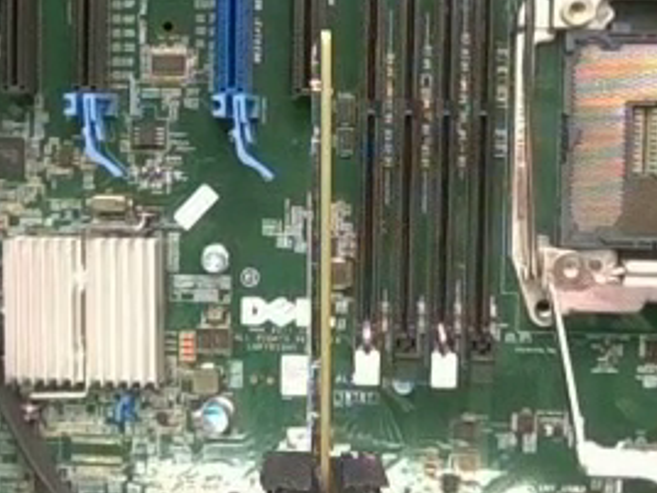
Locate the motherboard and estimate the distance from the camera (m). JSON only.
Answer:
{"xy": [234, 398], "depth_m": 0.280}

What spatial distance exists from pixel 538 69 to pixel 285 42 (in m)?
0.070

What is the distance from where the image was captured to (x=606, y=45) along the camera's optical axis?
0.863 feet

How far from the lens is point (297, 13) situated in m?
0.264

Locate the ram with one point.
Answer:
(327, 251)

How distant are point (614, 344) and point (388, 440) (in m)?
0.068

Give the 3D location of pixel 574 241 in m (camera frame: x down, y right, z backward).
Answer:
(-0.002, 0.067, -0.269)

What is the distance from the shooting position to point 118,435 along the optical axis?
0.281 metres

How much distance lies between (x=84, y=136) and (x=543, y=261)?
5.24 inches

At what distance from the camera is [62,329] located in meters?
0.271

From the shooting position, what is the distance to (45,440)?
0.282 m

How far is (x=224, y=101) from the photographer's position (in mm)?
255

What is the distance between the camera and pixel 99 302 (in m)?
0.269

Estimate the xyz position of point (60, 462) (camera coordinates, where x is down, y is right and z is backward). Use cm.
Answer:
(6.3, -7.9, -28.2)

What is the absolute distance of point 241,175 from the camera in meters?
0.273

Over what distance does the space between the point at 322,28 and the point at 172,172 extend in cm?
5.9
